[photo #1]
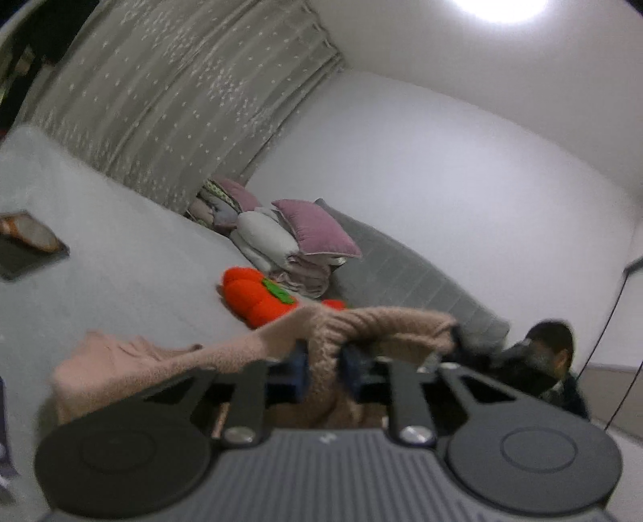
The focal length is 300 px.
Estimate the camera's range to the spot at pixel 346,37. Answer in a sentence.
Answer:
The camera sees the spot at pixel 346,37 at a depth of 7.5 ft.
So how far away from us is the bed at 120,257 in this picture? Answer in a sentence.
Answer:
The bed at 120,257 has a depth from the camera of 2.1 ft.
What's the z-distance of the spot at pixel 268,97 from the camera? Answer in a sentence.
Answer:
The camera is separated from the spot at pixel 268,97 by 8.1 ft.
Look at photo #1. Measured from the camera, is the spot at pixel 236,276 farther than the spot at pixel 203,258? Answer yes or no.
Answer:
No.
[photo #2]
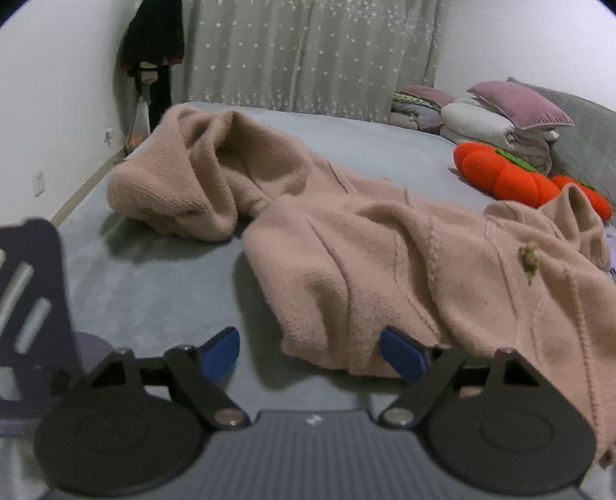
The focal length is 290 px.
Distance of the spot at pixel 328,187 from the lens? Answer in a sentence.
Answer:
The estimated depth of the spot at pixel 328,187 from the camera is 1.1 ft.
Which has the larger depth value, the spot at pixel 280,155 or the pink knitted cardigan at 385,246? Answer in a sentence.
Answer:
Of the spot at pixel 280,155 and the pink knitted cardigan at 385,246, the one with the larger depth is the spot at pixel 280,155.
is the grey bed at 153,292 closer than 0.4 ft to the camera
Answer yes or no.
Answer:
No.
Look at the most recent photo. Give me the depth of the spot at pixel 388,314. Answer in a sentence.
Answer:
Measured from the camera, the spot at pixel 388,314 is 0.5 ft away.
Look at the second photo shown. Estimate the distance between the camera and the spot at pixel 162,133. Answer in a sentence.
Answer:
Along the camera's viewing axis, the spot at pixel 162,133 is 0.7 ft out.
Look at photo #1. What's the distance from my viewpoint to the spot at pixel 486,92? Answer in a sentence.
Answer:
Looking through the camera, the spot at pixel 486,92 is about 6.3 ft away.
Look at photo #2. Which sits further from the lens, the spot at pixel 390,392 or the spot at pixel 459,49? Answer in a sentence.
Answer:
Comparing how far the spot at pixel 459,49 and the spot at pixel 390,392 are from the camera, the farther is the spot at pixel 459,49.
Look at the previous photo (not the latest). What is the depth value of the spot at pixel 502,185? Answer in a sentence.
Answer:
The distance from the camera to the spot at pixel 502,185 comes out to 6.4 ft.
